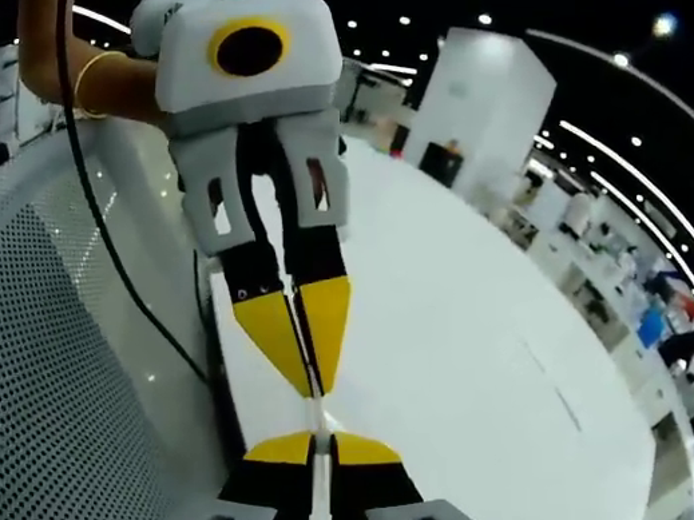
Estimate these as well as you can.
Looking through the camera, the point at (503, 369) is about 42.6 cm away.
Of the point at (294, 429) and the point at (522, 322), the one with the larger depth is the point at (522, 322).
The distance from the camera to the point at (367, 399) comes out to 30.4 cm.
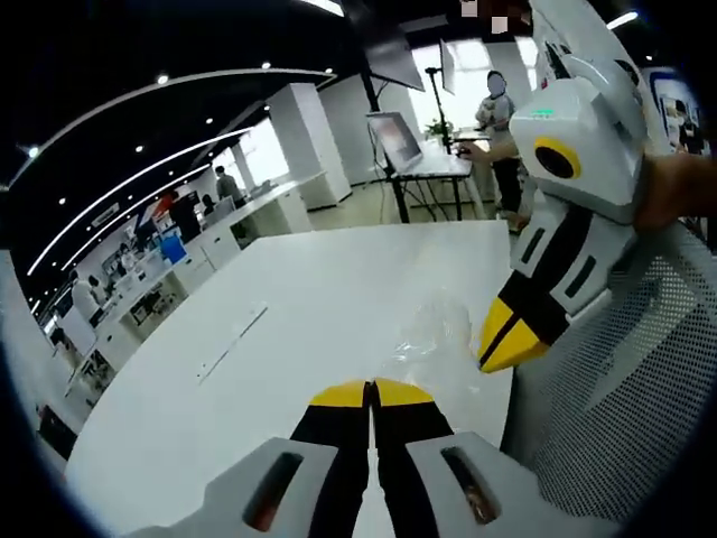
Looking through the camera, the point at (461, 230) is about 64.2 cm away.
Of the point at (527, 348) and the point at (222, 242), the one with the larger depth is the point at (222, 242).
The distance from the camera to the point at (413, 397) comes out to 8.9 cm.
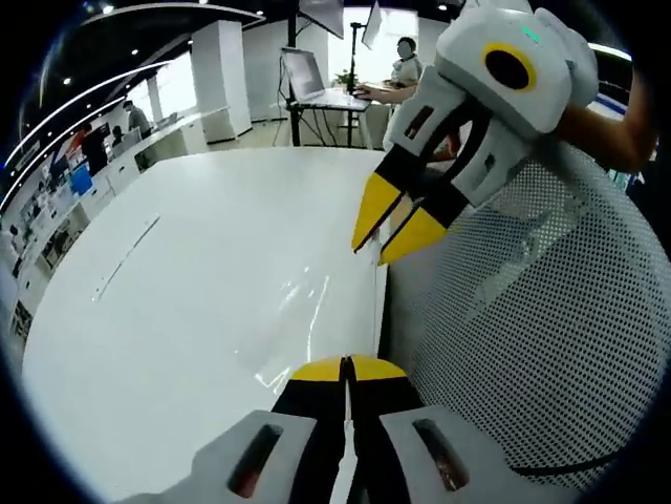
Looking through the camera, the point at (259, 114) is about 407.3 cm away.
Of the point at (226, 116) and the point at (499, 180), the one with the larger depth is the point at (226, 116).
The distance from the camera to the point at (342, 142) comes out to 277.9 cm.
